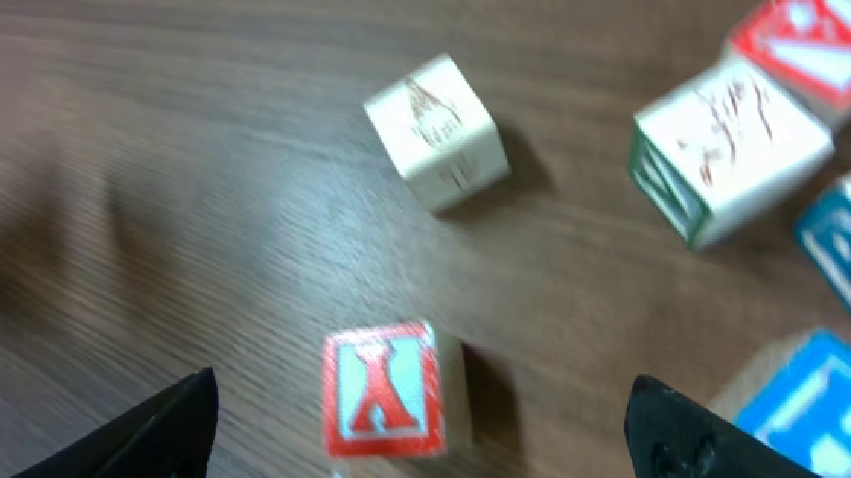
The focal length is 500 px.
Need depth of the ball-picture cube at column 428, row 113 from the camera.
14.3 cm
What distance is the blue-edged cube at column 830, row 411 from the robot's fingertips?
7.7 cm
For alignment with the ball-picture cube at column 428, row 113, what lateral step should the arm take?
right by 0.2 cm
